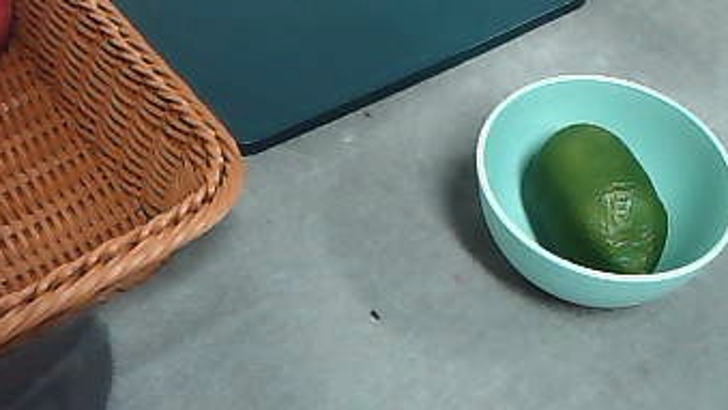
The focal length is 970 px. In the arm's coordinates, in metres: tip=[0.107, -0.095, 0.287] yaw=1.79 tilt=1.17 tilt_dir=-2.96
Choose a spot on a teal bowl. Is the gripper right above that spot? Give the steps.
Teal bowl: at (679, 151)
Spot straight below the gripper: below the image
Gap right in the image ≈ 0.130 m
Gap up in the image ≈ 0.256 m
Image right, in the arm's axes = (cos(yaw), sin(yaw)) = (cos(1.79), sin(1.79)) = (-0.217, 0.976)
Image up, in the arm's axes = (-sin(yaw), cos(yaw)) = (-0.976, -0.217)
Move = gap right * image right + gap up * image up = 0.130 * (-0.217, 0.976) + 0.256 * (-0.976, -0.217) = (-0.278, 0.071) m
New position = tip + move = (0.107, -0.095) + (-0.278, 0.071) = (-0.171, -0.024) m
Distance to move = sqrt((-0.278)^2 + 0.071^2) = 0.287 m
Lined up (within 0.02 m)? 0.287 >= 0.02, so no
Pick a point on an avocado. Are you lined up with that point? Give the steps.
Avocado: at (593, 205)
Spot straight below the gripper: below the image
Gap right in the image ≈ 0.083 m
Gap up in the image ≈ 0.216 m
Image right, in the arm's axes = (cos(yaw), sin(yaw)) = (cos(1.79), sin(1.79)) = (-0.217, 0.976)
Image up, in the arm's axes = (-sin(yaw), cos(yaw)) = (-0.976, -0.217)
Move = gap right * image right + gap up * image up = 0.083 * (-0.217, 0.976) + 0.216 * (-0.976, -0.217) = (-0.229, 0.034) m
New position = tip + move = (0.107, -0.095) + (-0.229, 0.034) = (-0.122, -0.061) m
Distance to move = sqrt((-0.229)^2 + 0.034^2) = 0.232 m
Lined up (within 0.02 m)? 0.232 >= 0.02, so no
